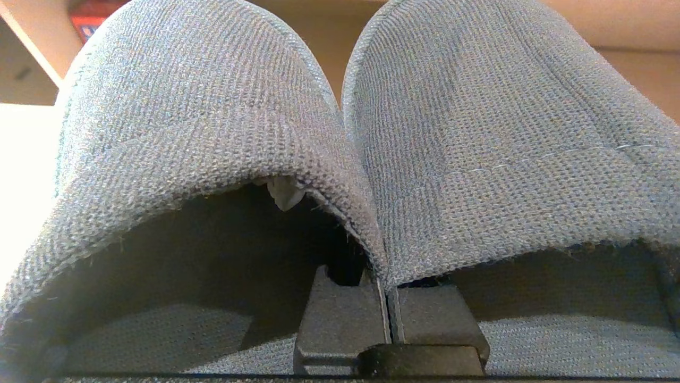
<question>What is the distance between the camera and the surface at 382,126?
A) 115 millimetres B) 63 millimetres C) 34 millimetres</question>
<answer>A</answer>
<question>depth check: the surface at 356,75 beyond the surface at 475,108?
A) Yes B) No</question>
<answer>A</answer>
<question>How far is the surface at 438,44 from me, looking through this camera?
A) 173 millimetres B) 82 millimetres C) 119 millimetres D) 252 millimetres</question>
<answer>C</answer>
<question>Estimate, in the real 3D scene, the distance from the surface at 475,108 to the surface at 438,44.
A) 32 millimetres B) 63 millimetres</question>
<answer>A</answer>
<question>Let me know the depth of the surface at 459,84.
A) 50 millimetres B) 109 millimetres</question>
<answer>B</answer>
<question>How far off is the surface at 468,135 from whoever took this picture?
A) 45 millimetres B) 147 millimetres C) 67 millimetres D) 99 millimetres</question>
<answer>D</answer>
<question>How far is the surface at 382,126 located from the surface at 468,135?
A) 15 millimetres B) 29 millimetres</question>
<answer>B</answer>
<question>how far apart the surface at 502,138 and the surface at 459,84
A) 25 millimetres B) 45 millimetres</question>
<answer>A</answer>
